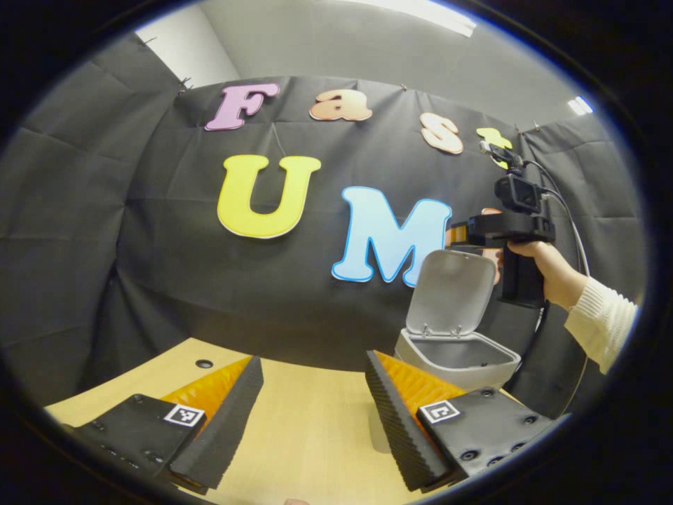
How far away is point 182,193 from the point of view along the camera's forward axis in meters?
0.630

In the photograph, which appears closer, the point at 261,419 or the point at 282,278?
the point at 261,419

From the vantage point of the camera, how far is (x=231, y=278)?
0.628m

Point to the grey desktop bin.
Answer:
(458, 354)

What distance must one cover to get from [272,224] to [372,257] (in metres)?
0.317

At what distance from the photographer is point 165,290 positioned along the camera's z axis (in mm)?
611

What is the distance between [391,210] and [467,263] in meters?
0.318

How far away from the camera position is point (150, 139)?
0.626 m

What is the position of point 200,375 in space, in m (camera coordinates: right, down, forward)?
(-0.355, 0.380, 0.433)

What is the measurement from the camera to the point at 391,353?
2.144 ft

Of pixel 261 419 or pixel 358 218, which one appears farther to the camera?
pixel 358 218

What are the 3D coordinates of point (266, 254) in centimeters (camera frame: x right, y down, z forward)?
(-20.8, 0.6, 63.8)

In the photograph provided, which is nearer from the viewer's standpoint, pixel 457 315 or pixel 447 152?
pixel 457 315

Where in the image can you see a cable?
[570, 224]

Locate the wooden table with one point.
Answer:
[311, 435]

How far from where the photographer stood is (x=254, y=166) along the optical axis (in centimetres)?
64.5

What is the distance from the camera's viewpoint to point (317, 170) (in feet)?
2.185

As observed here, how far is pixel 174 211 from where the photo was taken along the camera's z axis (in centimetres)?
62.5

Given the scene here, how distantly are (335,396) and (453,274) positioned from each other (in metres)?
0.468

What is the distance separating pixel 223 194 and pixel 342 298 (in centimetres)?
53.0
